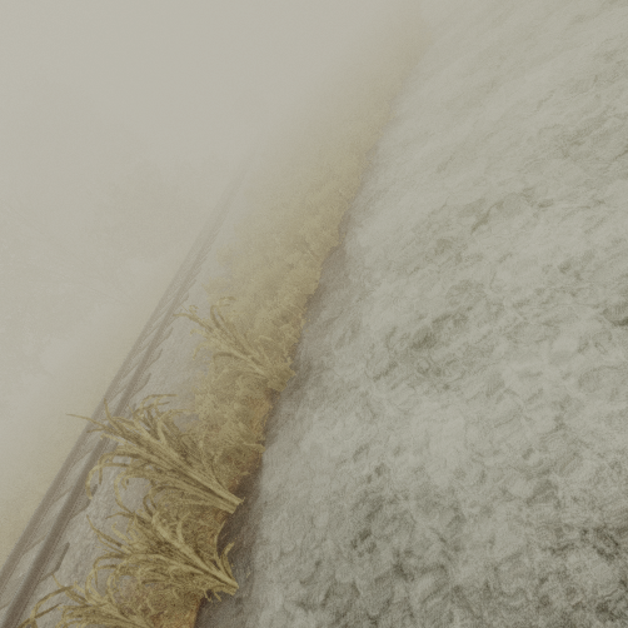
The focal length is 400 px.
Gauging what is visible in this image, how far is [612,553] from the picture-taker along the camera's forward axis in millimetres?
2255

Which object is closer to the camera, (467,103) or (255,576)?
(255,576)

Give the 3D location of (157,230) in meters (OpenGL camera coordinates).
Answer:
(-10.20, 5.30, -26.34)

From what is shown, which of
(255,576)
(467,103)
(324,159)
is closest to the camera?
(255,576)

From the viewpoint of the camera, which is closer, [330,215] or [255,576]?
[255,576]

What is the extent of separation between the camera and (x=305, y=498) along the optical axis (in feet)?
13.6

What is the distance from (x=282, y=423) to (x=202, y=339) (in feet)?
13.8

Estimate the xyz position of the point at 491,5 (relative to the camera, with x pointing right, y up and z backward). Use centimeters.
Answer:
(553, 958, -1341)

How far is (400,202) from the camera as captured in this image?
782cm

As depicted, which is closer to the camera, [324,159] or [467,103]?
[467,103]

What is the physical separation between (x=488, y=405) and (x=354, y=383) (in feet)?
5.83

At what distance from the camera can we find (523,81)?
25.4ft

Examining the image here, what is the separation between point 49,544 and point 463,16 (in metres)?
19.3

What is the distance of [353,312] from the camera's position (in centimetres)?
615

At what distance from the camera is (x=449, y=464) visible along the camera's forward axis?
3338 mm

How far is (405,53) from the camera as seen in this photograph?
15.0 metres

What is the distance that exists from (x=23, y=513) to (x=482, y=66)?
15.6m

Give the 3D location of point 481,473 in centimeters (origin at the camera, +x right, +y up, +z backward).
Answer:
(132, -127, -311)

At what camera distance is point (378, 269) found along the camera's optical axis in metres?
6.58

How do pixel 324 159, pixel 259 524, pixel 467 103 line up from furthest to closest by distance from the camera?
pixel 324 159 → pixel 467 103 → pixel 259 524

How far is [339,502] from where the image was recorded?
3.80 metres
